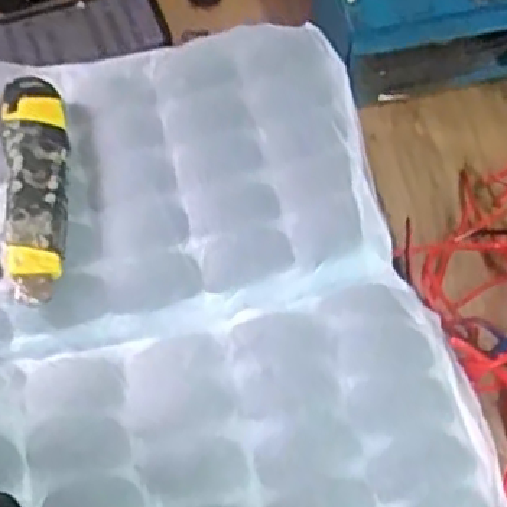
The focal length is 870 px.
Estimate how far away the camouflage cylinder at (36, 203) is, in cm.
52.1
